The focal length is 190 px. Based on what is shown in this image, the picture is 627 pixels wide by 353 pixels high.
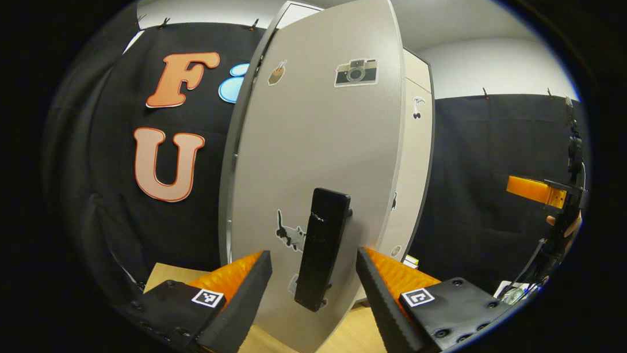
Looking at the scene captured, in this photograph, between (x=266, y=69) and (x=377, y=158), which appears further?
(x=266, y=69)

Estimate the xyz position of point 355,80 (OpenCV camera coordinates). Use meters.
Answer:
(0.041, -0.105, 0.153)

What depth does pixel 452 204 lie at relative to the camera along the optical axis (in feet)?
2.85

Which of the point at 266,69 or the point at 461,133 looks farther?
the point at 461,133

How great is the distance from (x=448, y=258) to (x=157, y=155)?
156.1 cm

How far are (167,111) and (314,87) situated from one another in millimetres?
596

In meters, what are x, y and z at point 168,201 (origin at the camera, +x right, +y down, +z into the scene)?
(-0.516, 0.111, 0.504)

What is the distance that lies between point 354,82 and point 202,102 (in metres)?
0.58

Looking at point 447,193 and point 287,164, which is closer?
point 287,164

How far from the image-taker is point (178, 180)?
0.51 m

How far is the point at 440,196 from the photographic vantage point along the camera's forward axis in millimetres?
937

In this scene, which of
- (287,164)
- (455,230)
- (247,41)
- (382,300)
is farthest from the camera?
(455,230)

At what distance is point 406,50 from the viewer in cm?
39.0

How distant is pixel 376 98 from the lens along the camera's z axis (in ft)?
0.46

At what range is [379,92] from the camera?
13.8 centimetres

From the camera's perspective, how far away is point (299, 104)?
0.650ft

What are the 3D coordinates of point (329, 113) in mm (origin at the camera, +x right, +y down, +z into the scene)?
(16, -70, 171)

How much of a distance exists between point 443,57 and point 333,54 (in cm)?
185.9

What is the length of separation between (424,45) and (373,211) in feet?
7.06

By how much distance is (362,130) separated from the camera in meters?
0.15

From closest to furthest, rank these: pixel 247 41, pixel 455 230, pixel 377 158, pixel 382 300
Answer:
pixel 382 300, pixel 377 158, pixel 247 41, pixel 455 230

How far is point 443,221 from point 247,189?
3.735 feet

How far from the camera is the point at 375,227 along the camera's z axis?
138mm
